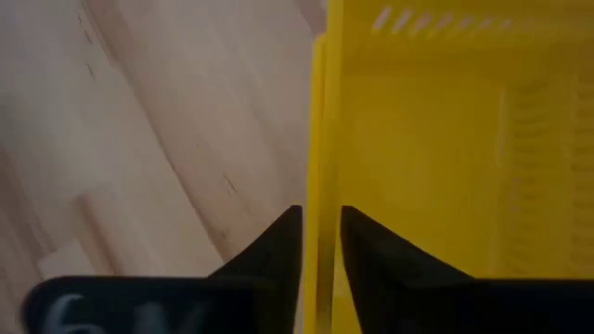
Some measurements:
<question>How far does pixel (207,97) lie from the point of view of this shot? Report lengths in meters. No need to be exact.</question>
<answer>That's 0.21 m.</answer>
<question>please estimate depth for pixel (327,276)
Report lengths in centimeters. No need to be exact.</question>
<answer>Looks like 8 cm.</answer>
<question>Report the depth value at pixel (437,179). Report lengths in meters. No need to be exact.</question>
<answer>Estimated at 0.18 m.</answer>
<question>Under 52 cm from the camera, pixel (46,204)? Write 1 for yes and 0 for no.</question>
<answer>1</answer>
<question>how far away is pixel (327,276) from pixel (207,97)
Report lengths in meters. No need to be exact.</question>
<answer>Approximately 0.16 m.</answer>
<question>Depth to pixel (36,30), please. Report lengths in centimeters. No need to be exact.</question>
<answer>It's 22 cm away.</answer>
